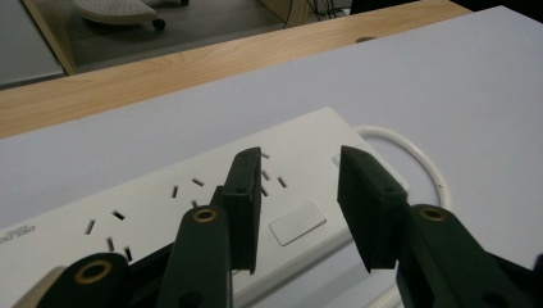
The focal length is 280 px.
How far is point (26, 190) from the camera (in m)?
0.180
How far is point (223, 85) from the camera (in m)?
0.261
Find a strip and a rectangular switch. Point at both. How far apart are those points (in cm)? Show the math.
Strip: at (141, 212), depth ≈ 14.8 cm
Rectangular switch: at (297, 223), depth ≈ 14.9 cm
Gap in the image plane ≈ 8.4 cm
Depth gap = 14.9 - 14.8 = 0.1 cm
Straight-line distance = √(gap in the image plane² + depth gap²) = √(8.4² + 0.1²) = 8.4 cm
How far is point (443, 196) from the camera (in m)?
0.190
